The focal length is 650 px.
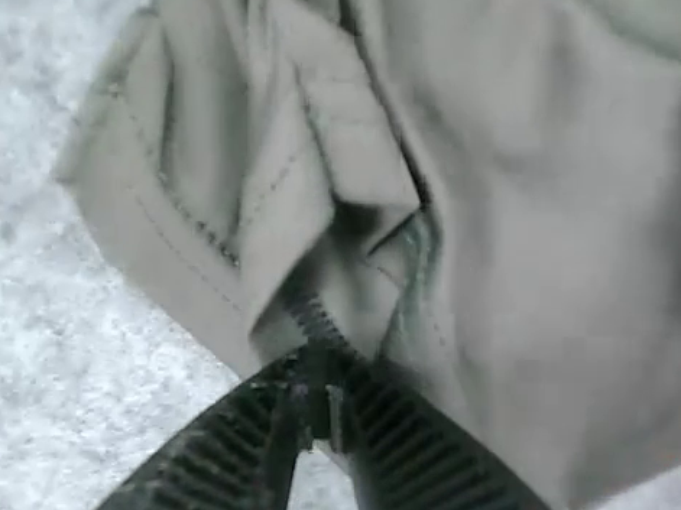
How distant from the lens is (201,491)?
0.300ft

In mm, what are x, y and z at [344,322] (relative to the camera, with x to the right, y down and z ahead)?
(1, 14, 132)

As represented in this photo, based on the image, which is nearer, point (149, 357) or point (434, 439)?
point (434, 439)

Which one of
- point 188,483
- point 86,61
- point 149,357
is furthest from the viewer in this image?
point 149,357

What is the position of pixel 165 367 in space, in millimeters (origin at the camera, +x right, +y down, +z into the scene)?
(-36, 23, 136)

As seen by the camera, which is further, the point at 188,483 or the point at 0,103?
the point at 0,103

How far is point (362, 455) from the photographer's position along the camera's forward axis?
10.3 cm

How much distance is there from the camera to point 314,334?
131mm

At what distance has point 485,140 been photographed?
0.406ft

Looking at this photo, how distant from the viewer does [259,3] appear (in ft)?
0.37

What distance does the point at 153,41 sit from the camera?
110 mm

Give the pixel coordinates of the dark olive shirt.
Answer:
[567, 233]

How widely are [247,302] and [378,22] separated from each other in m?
0.06

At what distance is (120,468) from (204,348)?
3.6 centimetres

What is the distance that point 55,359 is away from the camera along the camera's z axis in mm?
135

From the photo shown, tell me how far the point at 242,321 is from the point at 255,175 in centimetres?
2.8

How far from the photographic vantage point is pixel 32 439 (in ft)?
0.47

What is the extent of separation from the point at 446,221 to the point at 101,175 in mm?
64
